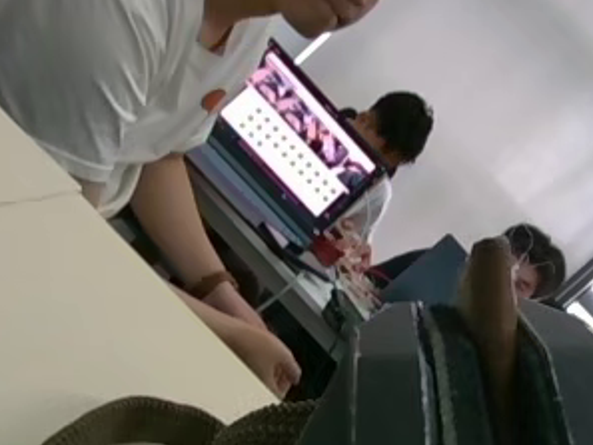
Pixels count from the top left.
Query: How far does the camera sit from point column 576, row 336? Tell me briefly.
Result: Maybe 7.4 cm.
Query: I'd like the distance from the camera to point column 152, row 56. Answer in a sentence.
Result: It's 91.2 cm away.
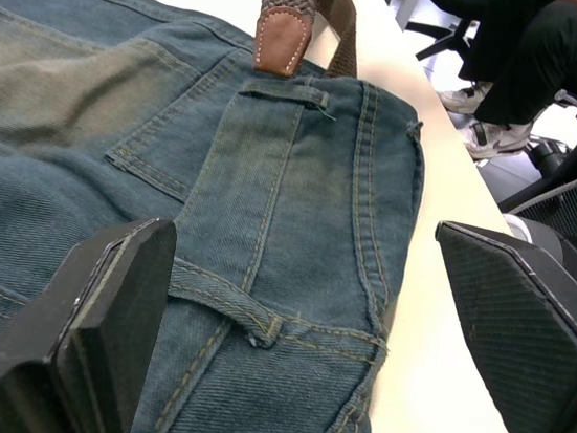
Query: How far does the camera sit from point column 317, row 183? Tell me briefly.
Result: Maybe 22.4 cm.
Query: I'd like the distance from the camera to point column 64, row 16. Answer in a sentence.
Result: It's 27.4 cm away.
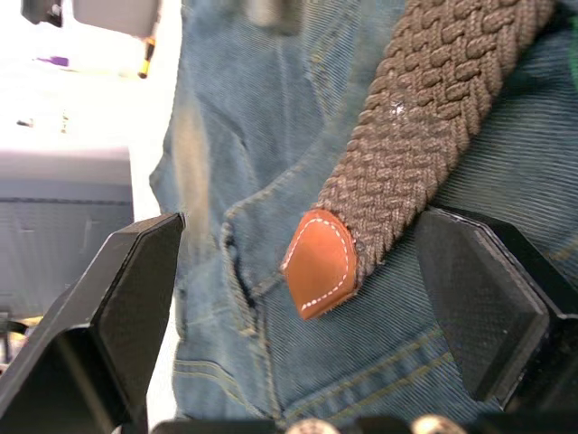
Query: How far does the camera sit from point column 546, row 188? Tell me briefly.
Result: Maybe 8.1 cm.
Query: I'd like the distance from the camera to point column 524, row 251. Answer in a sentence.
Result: It's 6.5 cm away.
